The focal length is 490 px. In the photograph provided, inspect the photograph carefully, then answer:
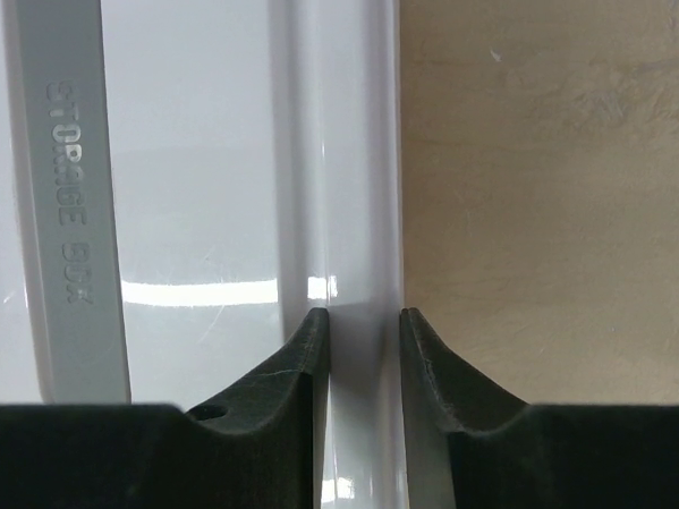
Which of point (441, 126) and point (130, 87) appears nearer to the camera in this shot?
point (130, 87)

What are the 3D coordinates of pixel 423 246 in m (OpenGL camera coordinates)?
(0.050, 0.005, -0.287)

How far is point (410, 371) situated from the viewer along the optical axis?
9.3cm

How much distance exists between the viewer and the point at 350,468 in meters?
0.14

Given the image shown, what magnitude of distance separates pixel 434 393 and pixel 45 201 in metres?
0.15

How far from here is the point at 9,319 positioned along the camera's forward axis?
17.8 centimetres

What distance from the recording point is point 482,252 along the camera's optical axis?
0.28m

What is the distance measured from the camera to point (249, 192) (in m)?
0.15

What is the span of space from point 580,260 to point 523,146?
7.0cm

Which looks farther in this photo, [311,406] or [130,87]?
[130,87]

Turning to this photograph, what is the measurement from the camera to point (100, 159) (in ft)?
0.53

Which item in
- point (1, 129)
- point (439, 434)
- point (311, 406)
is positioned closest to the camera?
point (439, 434)

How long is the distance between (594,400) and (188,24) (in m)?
0.27

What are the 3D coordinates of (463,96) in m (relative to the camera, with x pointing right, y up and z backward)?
(0.070, 0.088, -0.273)

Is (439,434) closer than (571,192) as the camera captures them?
Yes

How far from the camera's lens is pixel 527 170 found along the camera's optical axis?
0.874ft

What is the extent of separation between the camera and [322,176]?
13.8cm

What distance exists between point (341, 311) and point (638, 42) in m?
0.23

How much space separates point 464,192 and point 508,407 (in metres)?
0.22

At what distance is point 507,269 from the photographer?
0.27 meters

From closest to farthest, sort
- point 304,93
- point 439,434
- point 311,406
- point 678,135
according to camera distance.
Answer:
point 439,434
point 311,406
point 304,93
point 678,135

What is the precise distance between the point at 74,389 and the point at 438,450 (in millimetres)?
157

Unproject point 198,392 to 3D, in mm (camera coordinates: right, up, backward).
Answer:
(-44, -44, -159)
